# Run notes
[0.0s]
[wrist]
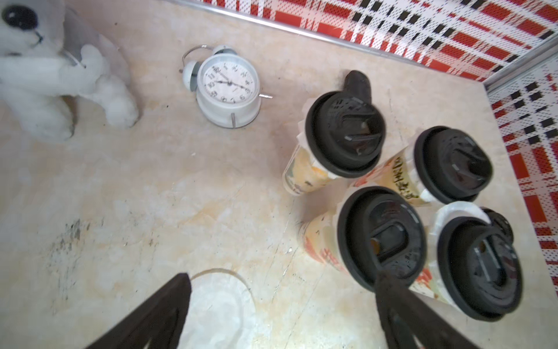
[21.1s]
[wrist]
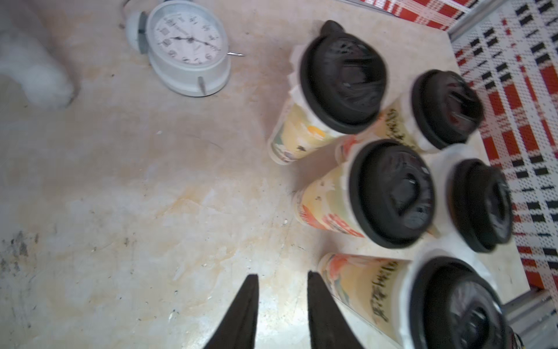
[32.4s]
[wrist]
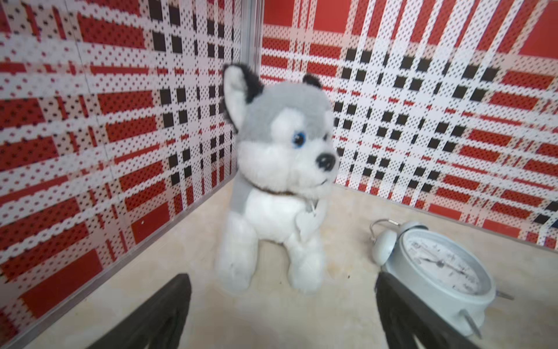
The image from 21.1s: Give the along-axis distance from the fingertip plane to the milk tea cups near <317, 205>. About 12.5 centimetres.
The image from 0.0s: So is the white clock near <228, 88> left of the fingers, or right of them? Left, as far as I can tell.
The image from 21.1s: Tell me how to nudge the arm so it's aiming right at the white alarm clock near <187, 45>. Move 13.2 centimetres left and 11.3 centimetres up.
